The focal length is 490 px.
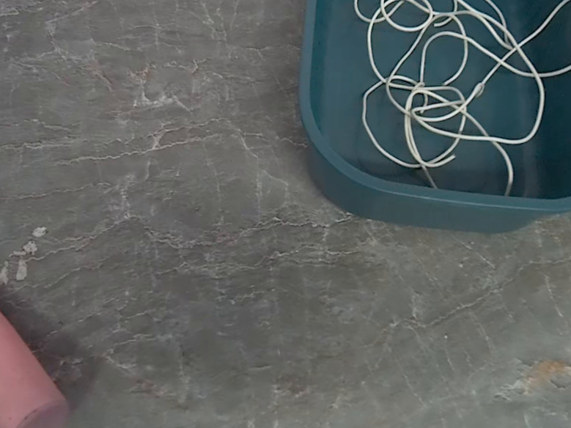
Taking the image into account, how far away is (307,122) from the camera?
0.772 ft

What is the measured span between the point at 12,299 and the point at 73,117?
0.107 m

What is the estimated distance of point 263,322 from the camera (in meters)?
0.269

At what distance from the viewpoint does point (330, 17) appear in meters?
0.333

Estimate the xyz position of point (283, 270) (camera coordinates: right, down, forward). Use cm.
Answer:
(0.0, 2.9, 27.9)

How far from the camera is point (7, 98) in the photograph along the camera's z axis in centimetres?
31.1

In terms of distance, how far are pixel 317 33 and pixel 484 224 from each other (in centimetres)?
14.8

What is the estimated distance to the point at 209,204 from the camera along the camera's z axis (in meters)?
0.291

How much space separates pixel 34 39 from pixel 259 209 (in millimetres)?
190

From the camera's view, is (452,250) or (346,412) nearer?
(346,412)

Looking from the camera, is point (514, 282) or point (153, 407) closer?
point (153, 407)

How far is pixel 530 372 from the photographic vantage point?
0.868 feet

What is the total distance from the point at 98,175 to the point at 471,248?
22.3 centimetres

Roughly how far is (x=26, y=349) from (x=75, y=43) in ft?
0.619

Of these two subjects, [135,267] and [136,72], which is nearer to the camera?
[135,267]

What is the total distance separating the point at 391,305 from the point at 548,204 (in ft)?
0.310

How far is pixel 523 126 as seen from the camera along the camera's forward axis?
0.310 meters

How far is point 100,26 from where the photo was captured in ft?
1.093

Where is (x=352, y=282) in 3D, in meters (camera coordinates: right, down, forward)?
(0.038, 0.035, 0.278)

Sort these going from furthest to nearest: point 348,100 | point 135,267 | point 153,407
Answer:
point 348,100 → point 135,267 → point 153,407

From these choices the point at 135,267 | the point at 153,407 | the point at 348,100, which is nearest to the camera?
the point at 153,407

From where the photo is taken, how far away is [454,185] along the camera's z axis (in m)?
0.295

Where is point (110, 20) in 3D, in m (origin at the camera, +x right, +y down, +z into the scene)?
(-0.120, -0.125, 0.335)
